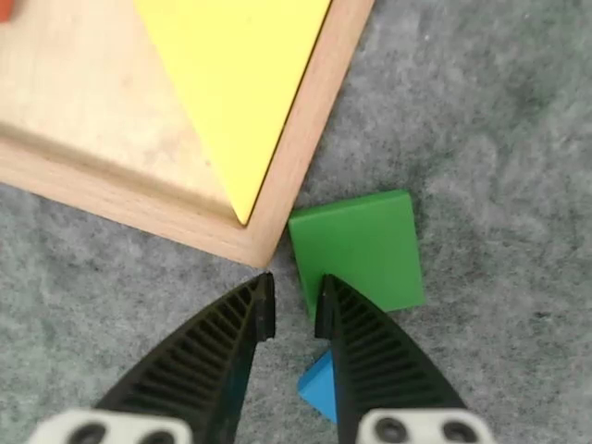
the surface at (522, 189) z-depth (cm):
12.9
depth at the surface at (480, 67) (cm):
12.1
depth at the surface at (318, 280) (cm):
12.4
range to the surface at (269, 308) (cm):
11.8
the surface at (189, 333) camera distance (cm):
9.8
